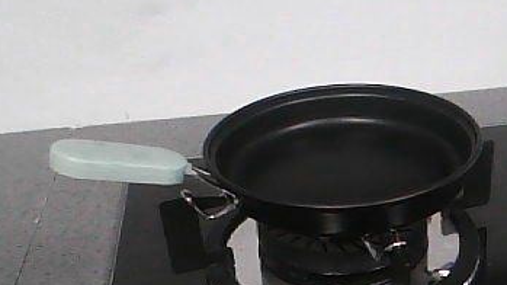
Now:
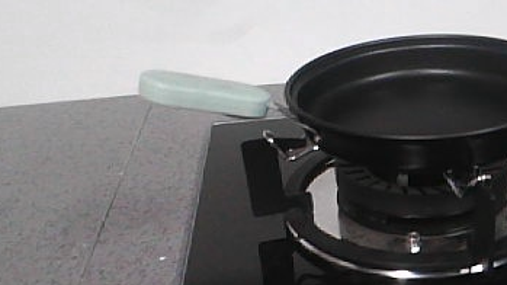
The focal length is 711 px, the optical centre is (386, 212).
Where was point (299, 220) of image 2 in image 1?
[220, 276]
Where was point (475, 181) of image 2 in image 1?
[391, 246]
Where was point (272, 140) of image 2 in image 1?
[190, 199]
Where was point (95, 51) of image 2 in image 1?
[7, 85]
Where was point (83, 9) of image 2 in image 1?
out of view
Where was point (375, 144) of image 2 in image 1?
[292, 213]
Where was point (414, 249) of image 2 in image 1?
out of view
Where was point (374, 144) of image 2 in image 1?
[291, 213]
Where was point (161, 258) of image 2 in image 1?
out of view
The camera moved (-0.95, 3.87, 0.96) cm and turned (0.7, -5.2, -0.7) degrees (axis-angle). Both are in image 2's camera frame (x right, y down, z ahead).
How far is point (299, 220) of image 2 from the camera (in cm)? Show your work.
Same point in image 1: (220, 276)
Lens distortion: small
Without the rotation = (220, 276) rotated by (-0.7, 5.2, 0.7) degrees = (286, 282)
Parallax in y = 282 − 220 = 62 px
Pixels from centre = 282 − 212 = 70 px
Depth = (focal length × move down − pixels from centre × move ahead) / parallax = (711 × 3.87 − 70 × 0.96) / 62 = (2751.57 − 67.2) / 62 = 2684.37 / 62 = 43.3 cm
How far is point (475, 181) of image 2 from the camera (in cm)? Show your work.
Same point in image 1: (391, 246)
Lens distortion: small
Without the rotation = (391, 246) rotated by (-0.7, 5.2, 0.7) degrees = (455, 255)
Parallax in y = 255 − 181 = 74 px
Pixels from centre = 255 − 212 = 43 px
Depth = (focal length × move down − pixels from centre × move ahead) / parallax = (711 × 3.87 − 43 × 0.96) / 74 = (2751.57 − 41.28) / 74 = 2710.29 / 74 = 36.6 cm
